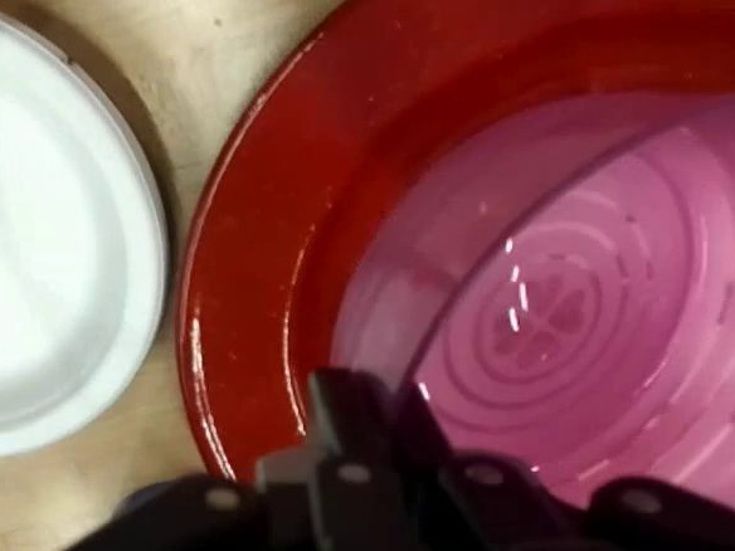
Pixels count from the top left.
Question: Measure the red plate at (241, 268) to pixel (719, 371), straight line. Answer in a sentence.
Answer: The actual distance between the red plate at (241, 268) and pixel (719, 371) is close to 12.5 cm.

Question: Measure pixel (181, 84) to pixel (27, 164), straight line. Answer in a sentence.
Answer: The actual distance between pixel (181, 84) and pixel (27, 164) is close to 5.3 cm.

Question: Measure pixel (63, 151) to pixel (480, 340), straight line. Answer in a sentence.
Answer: The actual distance between pixel (63, 151) and pixel (480, 340) is close to 13.4 cm.

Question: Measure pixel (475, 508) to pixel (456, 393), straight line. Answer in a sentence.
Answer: The actual distance between pixel (475, 508) and pixel (456, 393) is close to 9.6 cm.

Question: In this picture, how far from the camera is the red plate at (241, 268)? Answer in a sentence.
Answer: The red plate at (241, 268) sits 26.8 cm from the camera.

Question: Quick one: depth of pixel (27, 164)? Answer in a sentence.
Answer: Along the camera's viewing axis, pixel (27, 164) is 26.9 cm out.

